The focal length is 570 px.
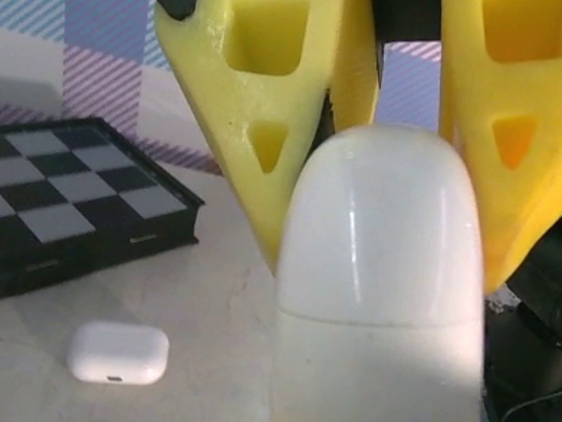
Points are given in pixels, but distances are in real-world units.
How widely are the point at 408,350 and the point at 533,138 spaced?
28 mm

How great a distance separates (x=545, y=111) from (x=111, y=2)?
648 millimetres

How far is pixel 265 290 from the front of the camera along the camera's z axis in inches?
18.59

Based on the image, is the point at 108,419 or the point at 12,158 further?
the point at 12,158

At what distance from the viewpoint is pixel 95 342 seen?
0.36 m

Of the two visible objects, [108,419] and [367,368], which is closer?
[367,368]

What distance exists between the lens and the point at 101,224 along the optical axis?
1.419 feet

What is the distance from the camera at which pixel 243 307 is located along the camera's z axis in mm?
448

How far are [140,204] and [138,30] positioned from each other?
0.27 metres

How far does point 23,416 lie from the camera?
0.33 metres

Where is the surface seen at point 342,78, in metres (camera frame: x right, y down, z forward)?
(0.009, -0.019, 0.081)

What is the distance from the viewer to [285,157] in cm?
7.3

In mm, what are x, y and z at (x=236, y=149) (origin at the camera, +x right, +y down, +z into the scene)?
(-6, -8, 75)

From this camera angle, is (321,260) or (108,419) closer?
(321,260)

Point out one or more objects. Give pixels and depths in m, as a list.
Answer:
- white charging case (377,329): 0.060 m
- folded chessboard (12,204): 0.432 m

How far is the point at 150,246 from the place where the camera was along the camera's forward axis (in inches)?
18.50

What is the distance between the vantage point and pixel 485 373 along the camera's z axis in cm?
42.1
